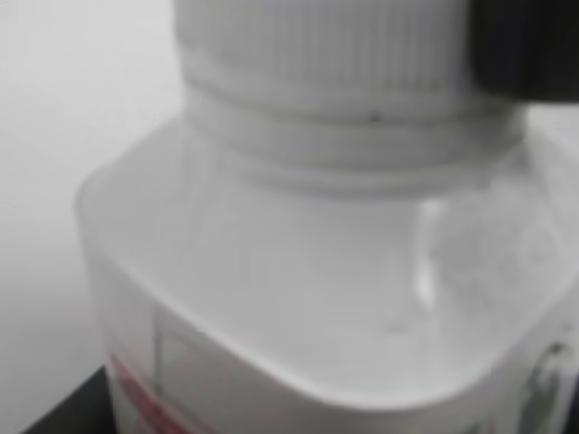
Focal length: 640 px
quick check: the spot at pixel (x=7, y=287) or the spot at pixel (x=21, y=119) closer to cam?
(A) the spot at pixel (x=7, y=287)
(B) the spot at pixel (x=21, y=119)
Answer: A
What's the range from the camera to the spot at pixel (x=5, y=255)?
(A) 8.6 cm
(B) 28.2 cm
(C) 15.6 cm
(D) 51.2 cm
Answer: B
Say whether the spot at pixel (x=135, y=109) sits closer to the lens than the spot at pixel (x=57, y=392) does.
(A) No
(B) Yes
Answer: A
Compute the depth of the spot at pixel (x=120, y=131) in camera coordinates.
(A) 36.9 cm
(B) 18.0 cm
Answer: A
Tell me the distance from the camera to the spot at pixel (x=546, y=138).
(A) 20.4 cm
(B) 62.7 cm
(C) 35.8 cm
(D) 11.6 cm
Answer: C
